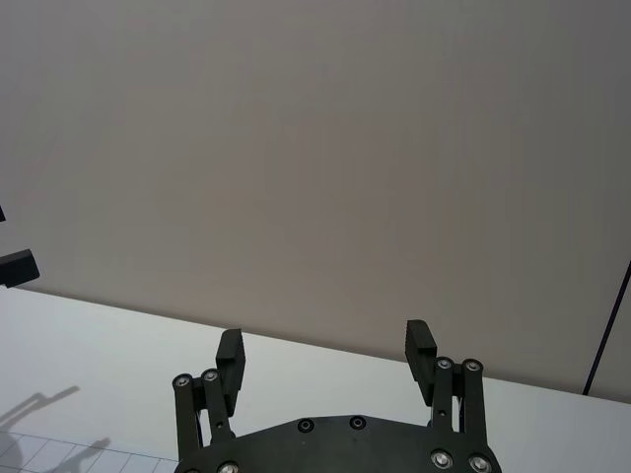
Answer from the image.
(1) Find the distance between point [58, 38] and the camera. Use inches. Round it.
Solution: About 16 inches.
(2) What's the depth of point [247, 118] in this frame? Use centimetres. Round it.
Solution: About 39 centimetres.
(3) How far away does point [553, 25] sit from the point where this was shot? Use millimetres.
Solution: About 303 millimetres.
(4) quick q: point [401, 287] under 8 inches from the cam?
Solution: No.
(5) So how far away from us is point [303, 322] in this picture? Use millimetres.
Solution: About 468 millimetres.
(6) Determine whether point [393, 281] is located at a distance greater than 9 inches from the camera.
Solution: Yes.
